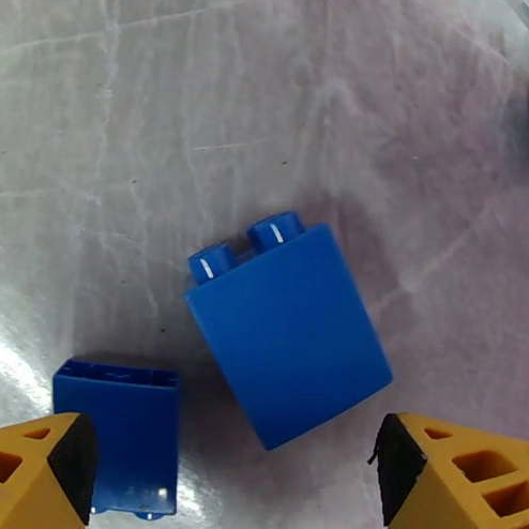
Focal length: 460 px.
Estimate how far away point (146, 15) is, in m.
0.117
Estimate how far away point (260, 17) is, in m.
0.120
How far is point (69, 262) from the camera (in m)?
0.112
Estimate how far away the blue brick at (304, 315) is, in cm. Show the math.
True span ~ 3.1 cm
Opposite edges: (218, 359), (356, 290)
Apparent span = sqrt((356 - 218)**2 + (359 - 290)**2) = 154 px
Distance from the camera = focal length * true span / apparent span = 460 * 3.1 / 154 = 9.3 cm
